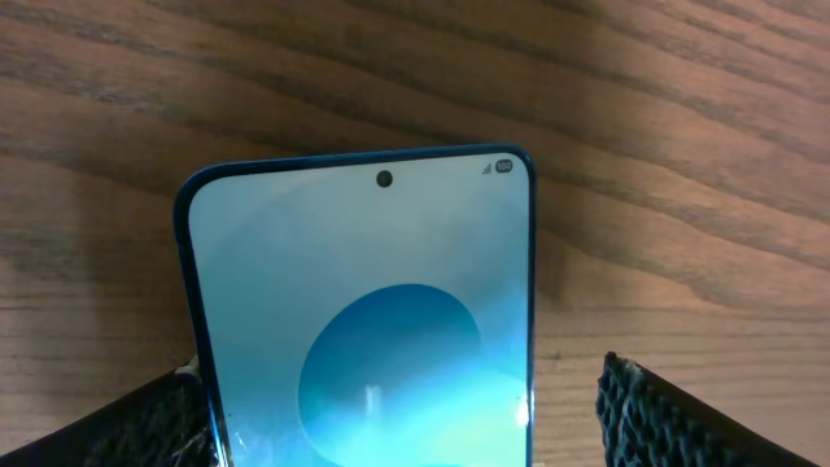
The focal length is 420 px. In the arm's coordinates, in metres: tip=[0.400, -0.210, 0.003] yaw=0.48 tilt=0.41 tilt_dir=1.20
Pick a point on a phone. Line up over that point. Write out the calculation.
Phone: at (355, 253)
Going straight down, the gripper lands at: (414, 383)
Offset right in the picture: about -0.012 m
Offset up in the picture: about 0.031 m
Picture right, in the arm's axes = (cos(yaw), sin(yaw)) = (cos(0.48), sin(0.48)) = (0.887, 0.462)
Picture up, in the arm's axes = (-sin(yaw), cos(yaw)) = (-0.462, 0.887)
Move = offset right * picture right + offset up * picture up = -0.012 * (0.887, 0.462) + 0.031 * (-0.462, 0.887) = (-0.025, 0.022) m
New position = tip + move = (0.400, -0.210) + (-0.025, 0.022) = (0.375, -0.188) m
Distance to move = sqrt((-0.025)^2 + 0.022^2) = 0.033 m
Lined up to begin with (within 0.02 m)? 0.033 >= 0.02, so no
